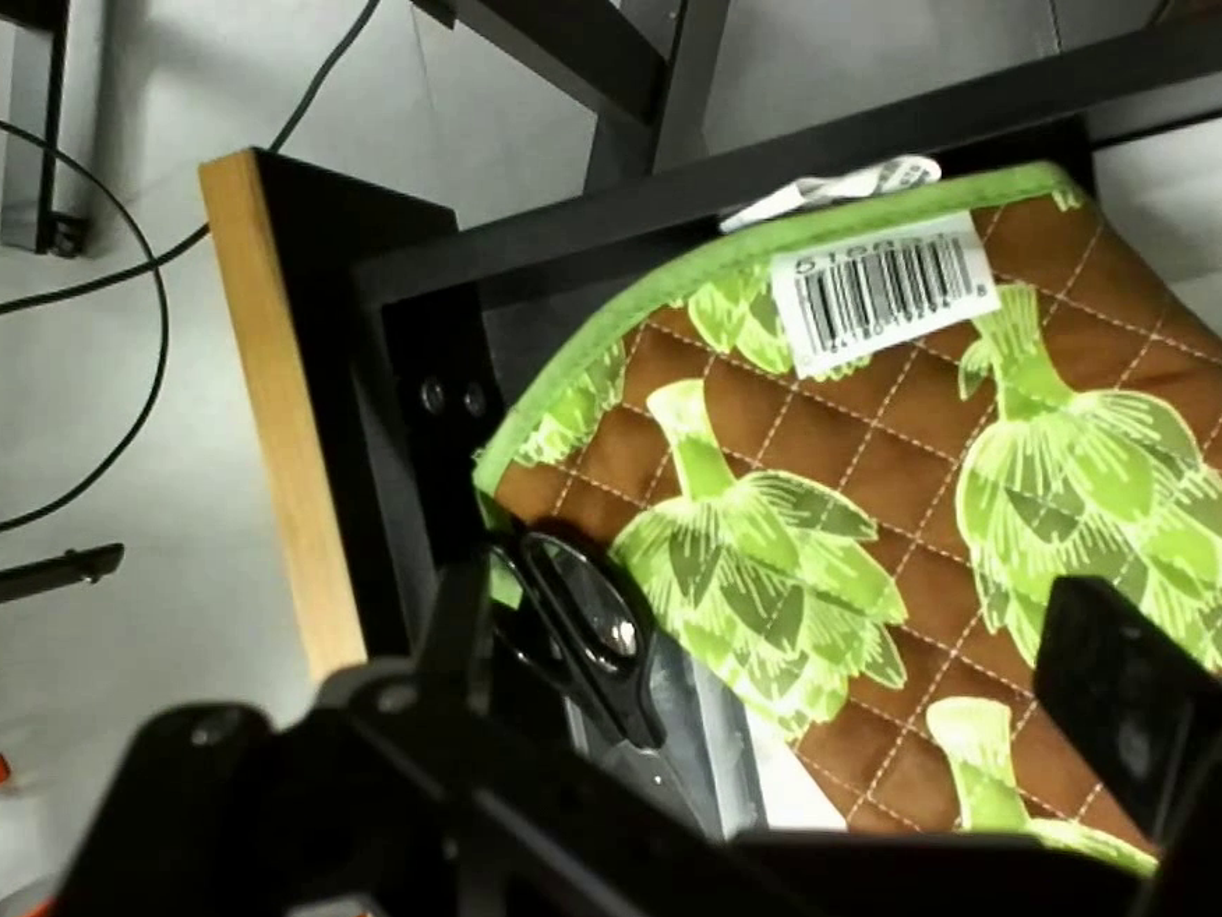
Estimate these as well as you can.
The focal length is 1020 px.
how wide is the barcode tag at pixel (878, 288), more than 5.7 cm?
Answer:
No.
how big is the barcode tag at pixel (878, 288) lengthwise
(Unit: cm) Digits only.
Answer:
4.8
